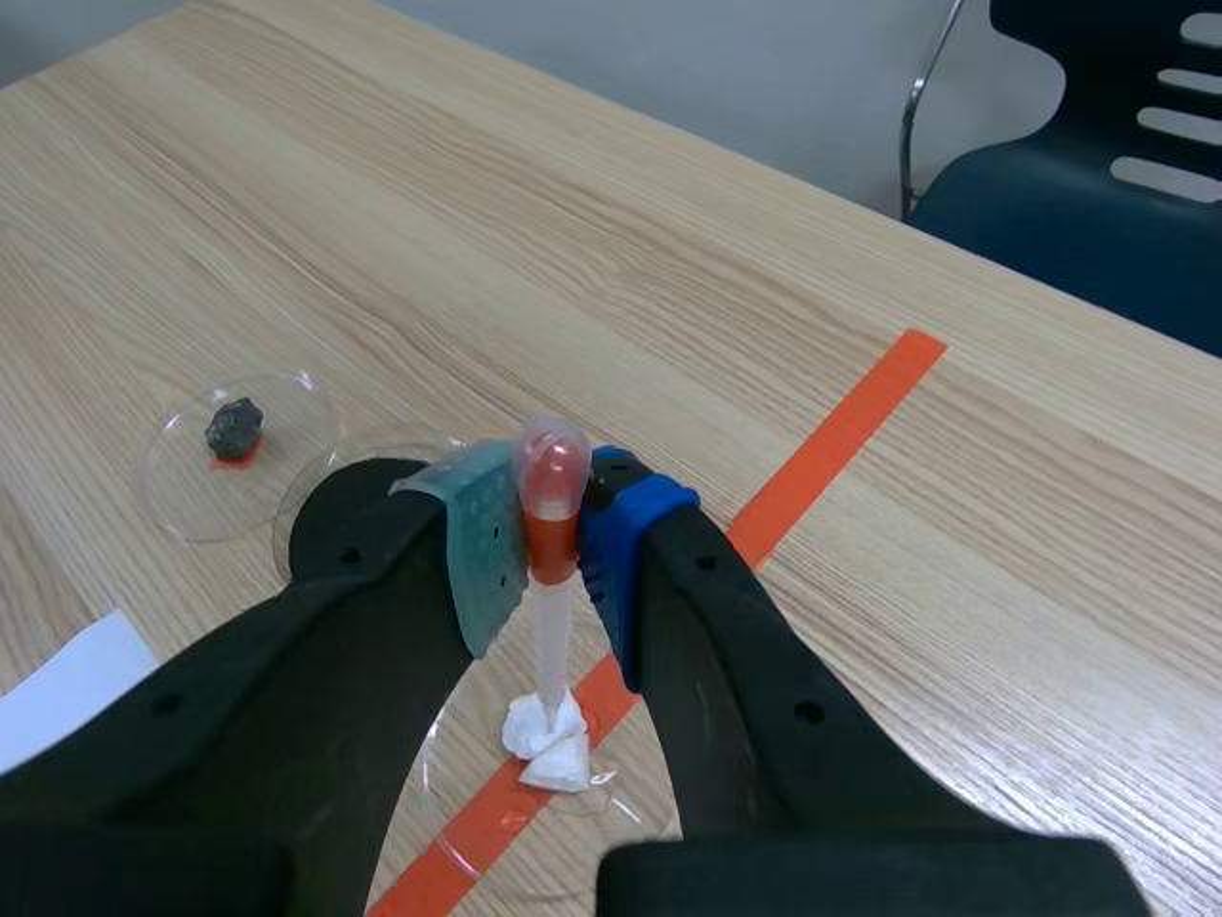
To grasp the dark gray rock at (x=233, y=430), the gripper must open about 2.8 centimeters.
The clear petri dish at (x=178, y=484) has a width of 9.4 centimeters.
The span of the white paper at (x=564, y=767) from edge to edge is 1.8 centimeters.
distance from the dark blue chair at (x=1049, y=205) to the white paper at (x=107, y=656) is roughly 91.0 centimeters
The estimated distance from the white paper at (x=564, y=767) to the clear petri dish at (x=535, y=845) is 2.7 centimeters.
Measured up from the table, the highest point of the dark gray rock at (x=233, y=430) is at 2.0 centimeters.
